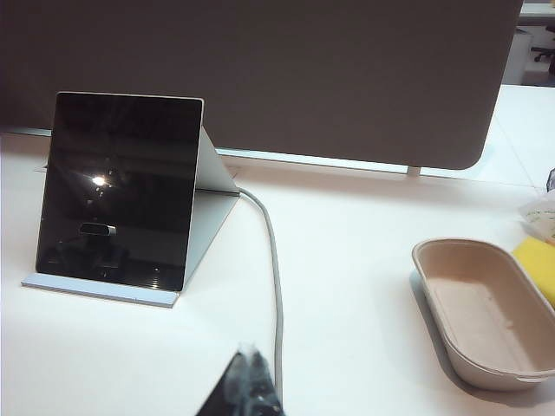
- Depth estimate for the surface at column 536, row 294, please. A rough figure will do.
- About 392 mm
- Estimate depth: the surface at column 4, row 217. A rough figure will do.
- About 609 mm
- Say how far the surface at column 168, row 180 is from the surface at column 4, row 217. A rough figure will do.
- About 327 mm
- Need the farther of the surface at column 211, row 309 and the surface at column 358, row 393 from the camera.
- The surface at column 211, row 309
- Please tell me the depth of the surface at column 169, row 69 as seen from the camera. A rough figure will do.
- About 714 mm
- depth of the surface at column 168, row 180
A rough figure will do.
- About 471 mm
